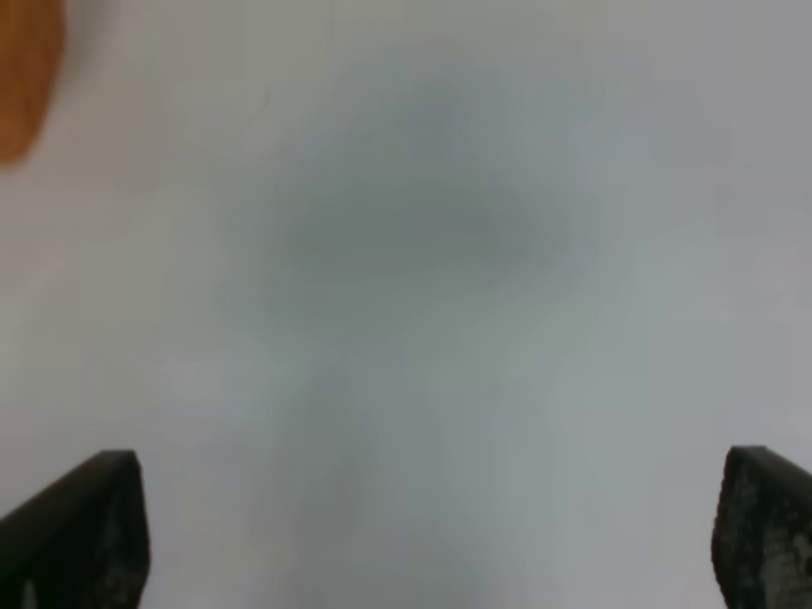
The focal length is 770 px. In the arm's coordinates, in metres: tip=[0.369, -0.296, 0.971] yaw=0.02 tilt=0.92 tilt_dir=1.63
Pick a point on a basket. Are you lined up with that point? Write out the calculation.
Basket: pixel (24, 76)
Going straight down, the gripper lands: below the image
Gap right in the image ≈ -0.192 m
Gap up in the image ≈ 0.257 m
Image right, in the arm's axes = (cos(yaw), sin(yaw)) = (cos(0.02), sin(0.02)) = (1.000, 0.020)
Image up, in the arm's axes = (-sin(yaw), cos(yaw)) = (-0.020, 1.000)
Move = gap right × image right + gap up × image up = -0.192 × (1.000, 0.020) + 0.257 × (-0.020, 1.000) = (-0.197, 0.253) m
Target = tip + move = (0.369, -0.296) + (-0.197, 0.253) = (0.172, -0.043) m
Length of the move = √((-0.197)² + 0.253²) = 0.321 m
Lined up (within 0.02 m)? 0.321 ≥ 0.02, so no
